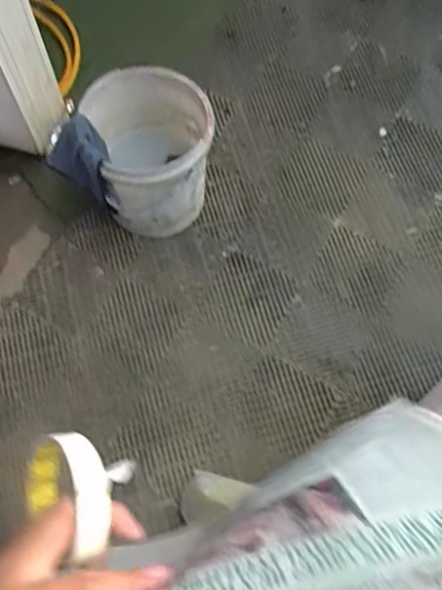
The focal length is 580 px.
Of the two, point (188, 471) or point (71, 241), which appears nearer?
point (188, 471)

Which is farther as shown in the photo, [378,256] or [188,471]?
[378,256]

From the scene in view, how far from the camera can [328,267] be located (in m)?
1.468

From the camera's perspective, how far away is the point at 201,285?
141.2 centimetres

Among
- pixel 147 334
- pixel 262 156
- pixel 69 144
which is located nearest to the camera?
pixel 69 144

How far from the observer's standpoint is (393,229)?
148.5cm

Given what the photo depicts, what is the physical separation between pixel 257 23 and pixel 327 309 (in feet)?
2.677

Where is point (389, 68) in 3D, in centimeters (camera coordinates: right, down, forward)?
(47.0, -63.0, 164.0)

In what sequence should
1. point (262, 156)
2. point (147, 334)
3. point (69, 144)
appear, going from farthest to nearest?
1. point (262, 156)
2. point (147, 334)
3. point (69, 144)

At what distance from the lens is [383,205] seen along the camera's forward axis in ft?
4.959

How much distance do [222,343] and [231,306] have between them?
100 mm

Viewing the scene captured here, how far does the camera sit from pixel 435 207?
1.489 m

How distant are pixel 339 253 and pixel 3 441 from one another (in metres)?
0.935

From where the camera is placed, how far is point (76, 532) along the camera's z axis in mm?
342

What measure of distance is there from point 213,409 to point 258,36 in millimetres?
1022

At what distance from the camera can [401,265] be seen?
4.804ft

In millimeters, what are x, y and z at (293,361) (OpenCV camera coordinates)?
(172, 159, 1380)

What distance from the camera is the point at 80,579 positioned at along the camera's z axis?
327mm

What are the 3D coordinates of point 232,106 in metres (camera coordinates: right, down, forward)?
(0.031, -0.503, 1.558)

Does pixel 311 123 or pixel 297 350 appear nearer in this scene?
pixel 297 350

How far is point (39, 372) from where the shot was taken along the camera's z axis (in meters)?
1.359

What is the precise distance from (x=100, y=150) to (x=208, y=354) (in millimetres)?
520

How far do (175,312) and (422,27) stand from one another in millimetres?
1084
